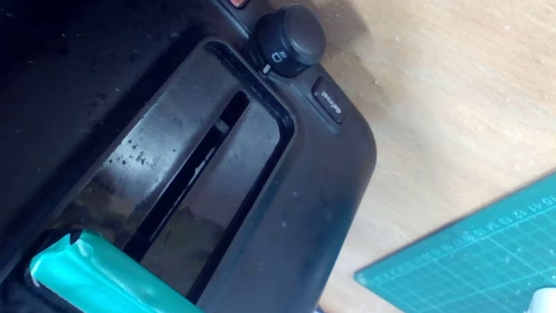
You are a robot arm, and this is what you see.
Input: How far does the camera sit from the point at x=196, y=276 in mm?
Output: 229
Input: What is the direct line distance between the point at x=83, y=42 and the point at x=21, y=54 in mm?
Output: 25
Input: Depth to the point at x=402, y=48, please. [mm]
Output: 312
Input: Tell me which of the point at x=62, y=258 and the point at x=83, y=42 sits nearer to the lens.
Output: point at x=62, y=258
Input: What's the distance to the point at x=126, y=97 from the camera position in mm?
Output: 226
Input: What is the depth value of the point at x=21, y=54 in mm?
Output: 205
